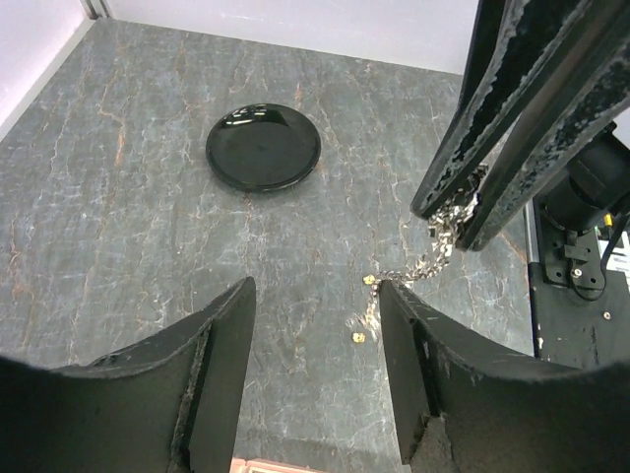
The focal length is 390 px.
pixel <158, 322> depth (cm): 41.0
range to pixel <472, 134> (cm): 7.5
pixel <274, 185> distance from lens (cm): 48.4
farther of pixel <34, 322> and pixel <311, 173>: pixel <311, 173>
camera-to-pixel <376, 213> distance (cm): 48.8
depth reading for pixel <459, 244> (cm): 9.4
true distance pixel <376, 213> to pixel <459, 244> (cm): 39.7
